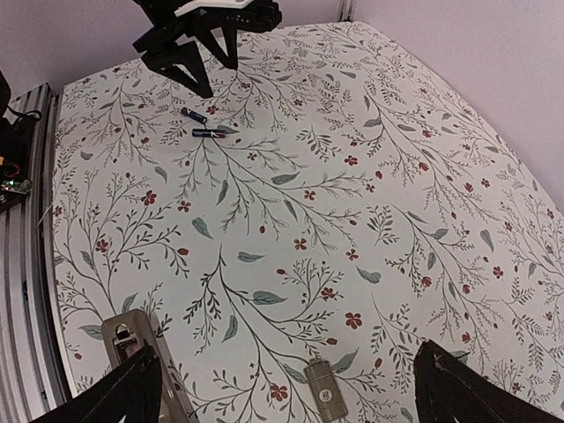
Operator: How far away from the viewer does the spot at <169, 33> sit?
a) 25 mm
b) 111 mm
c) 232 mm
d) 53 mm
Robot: c)
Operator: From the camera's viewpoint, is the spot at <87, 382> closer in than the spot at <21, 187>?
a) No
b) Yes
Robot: b)
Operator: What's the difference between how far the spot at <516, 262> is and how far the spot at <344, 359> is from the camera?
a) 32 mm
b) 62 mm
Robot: b)
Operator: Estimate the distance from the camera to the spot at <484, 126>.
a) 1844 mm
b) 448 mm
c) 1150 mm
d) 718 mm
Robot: b)
